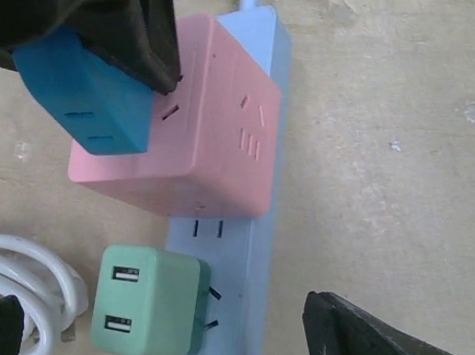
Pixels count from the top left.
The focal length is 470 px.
If the pink socket cube at column 199, row 175 drifted to the left in the image and the bright blue plug at column 93, row 98 didn't move, would the two get closer horizontally? Answer: yes
To keep the green USB charger plug at column 154, row 280 in the shot while discarding one half, left or right, which half goes? Answer: right
Drawing a vertical line through the pink socket cube at column 199, row 175, how many of the bright blue plug at column 93, row 98 and the pink socket cube at column 199, row 175 lie strictly to its right in the picture: none or one? Answer: none
Viewed upside down, would the green USB charger plug at column 154, row 280 look higher in the photo than the bright blue plug at column 93, row 98? Answer: yes
Moving the bright blue plug at column 93, row 98 and the green USB charger plug at column 154, row 280 only sideways so that one eclipses the other as seen from the camera, which does the eclipsing, the green USB charger plug at column 154, row 280 or the bright blue plug at column 93, row 98? Answer: the bright blue plug
Scanning upward from the bottom edge of the image, which of the bright blue plug at column 93, row 98 or the green USB charger plug at column 154, row 280 do you hit last? Answer: the bright blue plug
